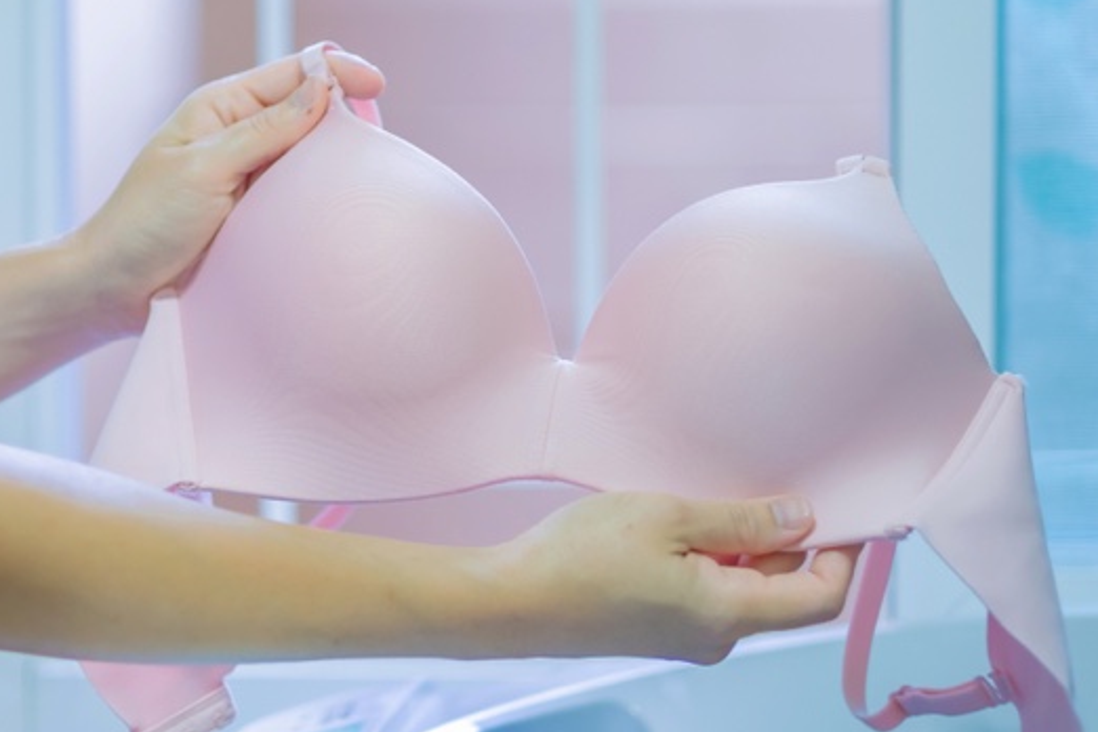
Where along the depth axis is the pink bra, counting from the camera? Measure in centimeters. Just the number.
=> 100.4
